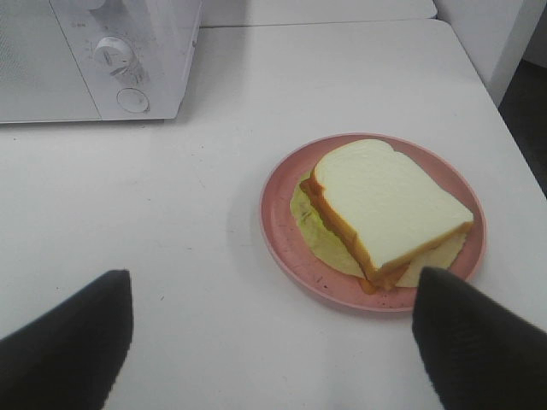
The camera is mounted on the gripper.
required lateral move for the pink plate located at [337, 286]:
right
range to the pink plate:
0.379 m
